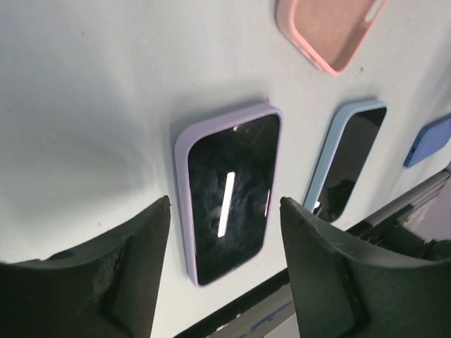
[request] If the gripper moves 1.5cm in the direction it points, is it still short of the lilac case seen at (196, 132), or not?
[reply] Yep.
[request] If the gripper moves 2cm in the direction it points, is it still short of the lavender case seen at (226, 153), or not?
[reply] Yep.
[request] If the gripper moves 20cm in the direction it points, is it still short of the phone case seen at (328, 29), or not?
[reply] Nope.
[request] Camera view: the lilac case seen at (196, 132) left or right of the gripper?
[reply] Left.
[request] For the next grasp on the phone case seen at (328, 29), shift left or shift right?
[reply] Right.
